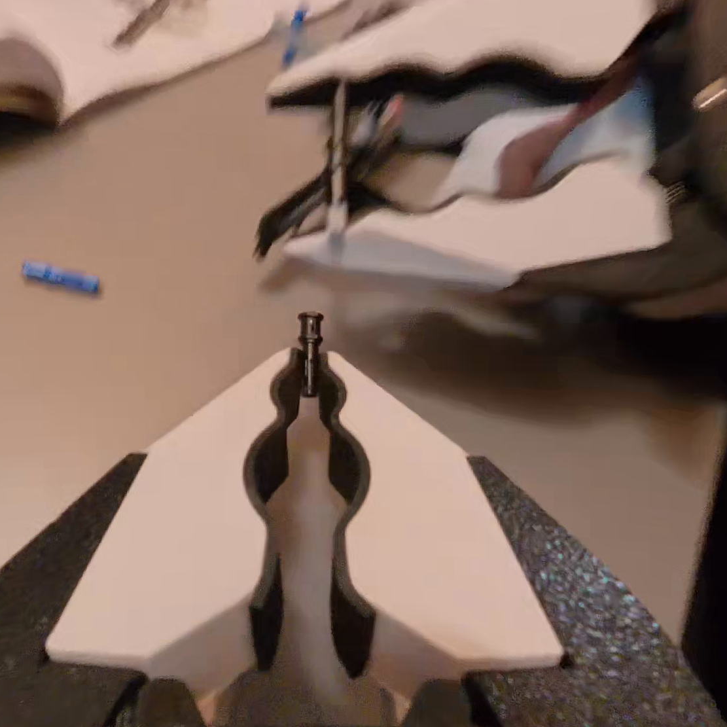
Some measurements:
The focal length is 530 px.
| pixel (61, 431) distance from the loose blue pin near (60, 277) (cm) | 5.4 |
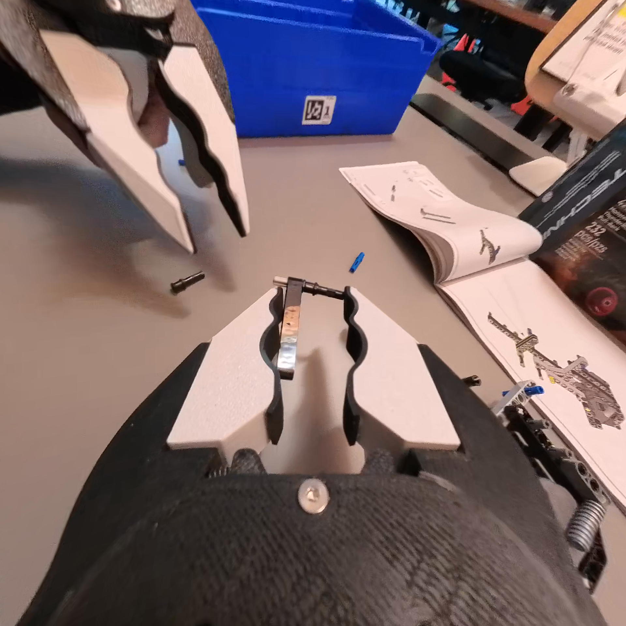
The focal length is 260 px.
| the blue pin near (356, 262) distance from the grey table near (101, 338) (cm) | 19.4 |
